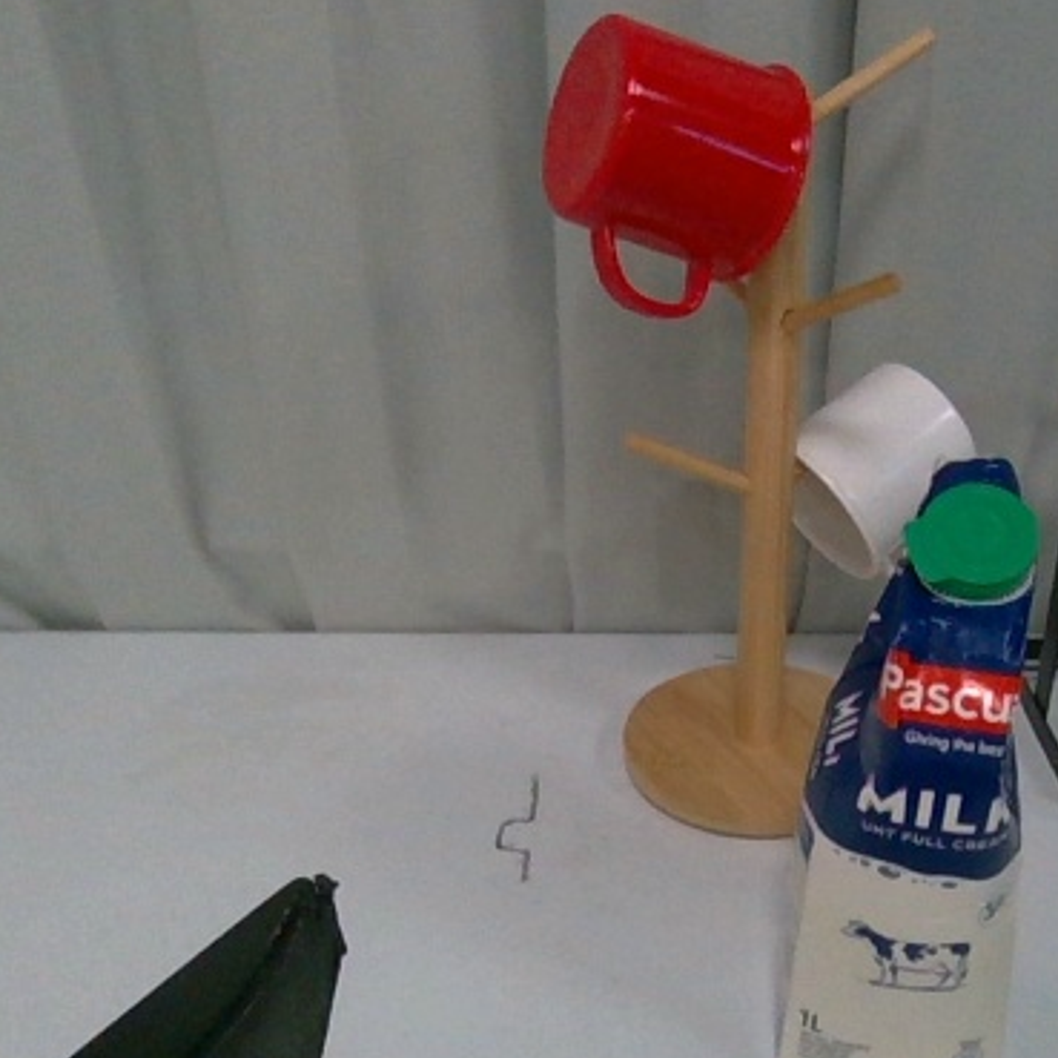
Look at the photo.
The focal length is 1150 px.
- What's the cup at 675,141's width?
- 92 mm
